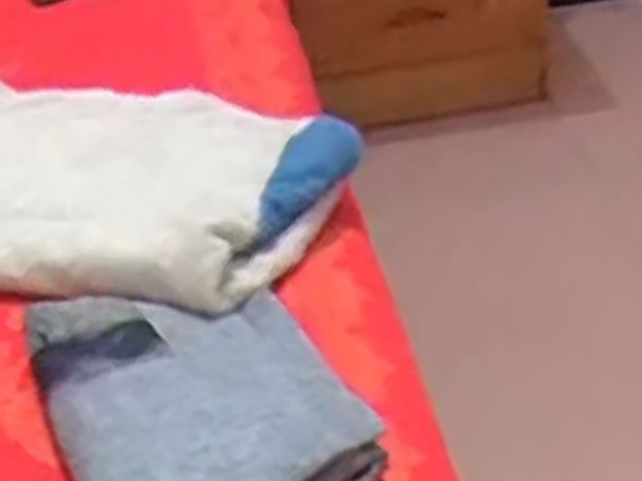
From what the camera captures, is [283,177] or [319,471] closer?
[319,471]

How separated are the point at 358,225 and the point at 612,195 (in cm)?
94.3

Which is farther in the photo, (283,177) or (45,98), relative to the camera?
(45,98)

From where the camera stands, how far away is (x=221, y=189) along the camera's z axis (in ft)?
2.764

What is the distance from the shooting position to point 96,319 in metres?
0.754

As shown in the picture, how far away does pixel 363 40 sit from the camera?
1716 millimetres

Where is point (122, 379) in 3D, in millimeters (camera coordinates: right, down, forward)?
(-118, 83, 694)

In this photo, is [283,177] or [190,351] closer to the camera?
[190,351]

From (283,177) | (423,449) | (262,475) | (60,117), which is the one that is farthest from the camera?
(60,117)

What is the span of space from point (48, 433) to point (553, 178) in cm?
122.1

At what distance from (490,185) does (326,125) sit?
0.952m

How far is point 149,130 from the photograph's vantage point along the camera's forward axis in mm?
989

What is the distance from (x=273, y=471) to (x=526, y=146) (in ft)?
4.083

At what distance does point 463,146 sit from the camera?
179.0cm

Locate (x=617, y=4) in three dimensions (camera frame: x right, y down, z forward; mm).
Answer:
(515, -411, 2031)

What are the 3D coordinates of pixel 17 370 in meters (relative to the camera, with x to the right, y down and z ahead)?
(-0.198, 0.085, 0.758)

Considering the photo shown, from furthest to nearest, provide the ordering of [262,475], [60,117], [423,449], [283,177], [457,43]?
1. [457,43]
2. [60,117]
3. [283,177]
4. [423,449]
5. [262,475]

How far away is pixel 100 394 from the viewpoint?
684 millimetres

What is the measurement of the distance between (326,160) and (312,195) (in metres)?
0.034

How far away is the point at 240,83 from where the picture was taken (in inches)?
42.52

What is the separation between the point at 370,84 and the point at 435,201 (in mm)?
233

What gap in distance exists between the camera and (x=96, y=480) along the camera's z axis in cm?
63.4

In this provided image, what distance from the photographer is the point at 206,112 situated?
3.275ft
